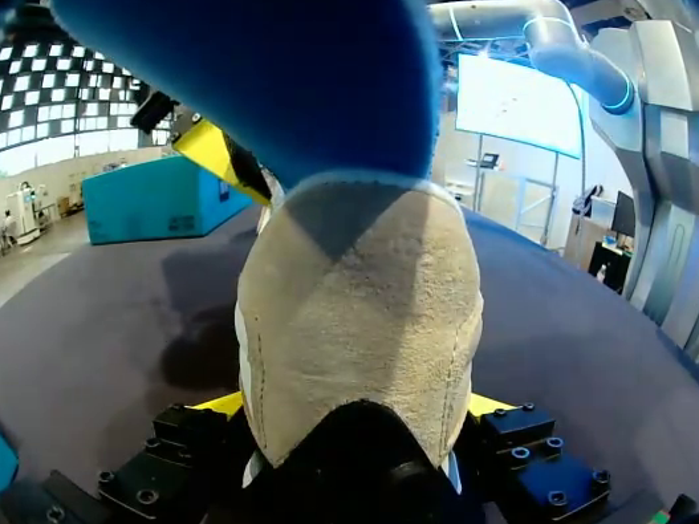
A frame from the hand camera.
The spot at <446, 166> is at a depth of 375.2 centimetres.
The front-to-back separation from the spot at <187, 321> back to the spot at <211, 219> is 24.5 centimetres.
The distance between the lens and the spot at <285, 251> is 6.4 centimetres.
